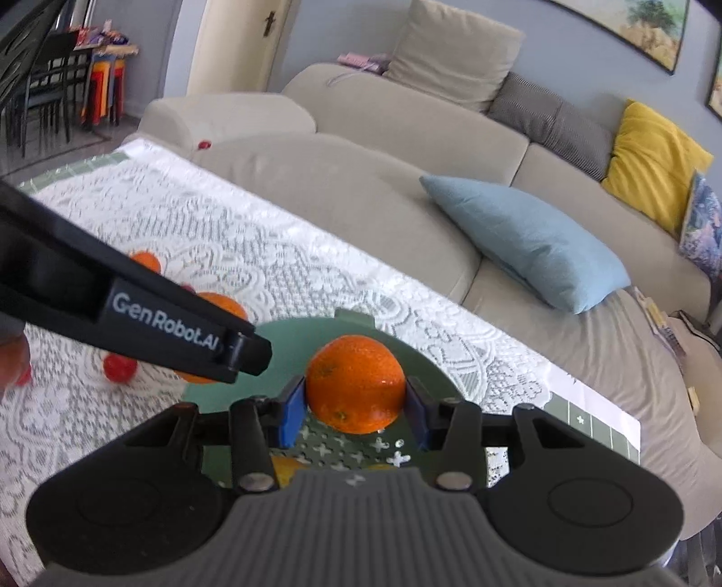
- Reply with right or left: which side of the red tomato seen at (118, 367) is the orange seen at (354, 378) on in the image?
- Right.
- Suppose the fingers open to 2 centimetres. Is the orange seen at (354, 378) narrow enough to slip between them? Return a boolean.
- False
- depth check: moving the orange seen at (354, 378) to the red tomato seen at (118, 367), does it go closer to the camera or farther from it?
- Farther.
